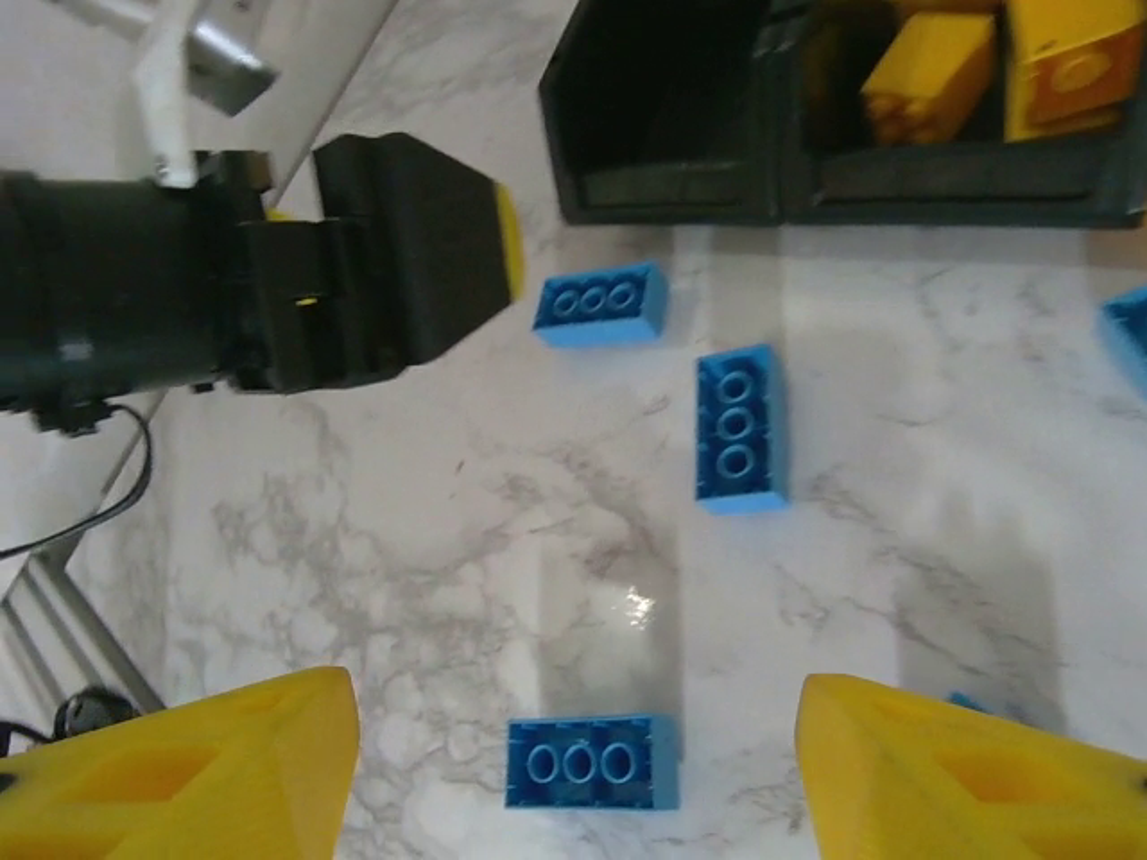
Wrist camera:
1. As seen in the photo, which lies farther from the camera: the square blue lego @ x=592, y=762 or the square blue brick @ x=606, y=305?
The square blue brick
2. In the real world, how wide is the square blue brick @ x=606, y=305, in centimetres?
3.7 cm
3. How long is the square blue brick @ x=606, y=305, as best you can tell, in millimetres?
67 mm
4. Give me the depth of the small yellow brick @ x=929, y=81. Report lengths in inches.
10.7 in
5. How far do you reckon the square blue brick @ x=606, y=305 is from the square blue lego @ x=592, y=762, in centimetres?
20.1 cm
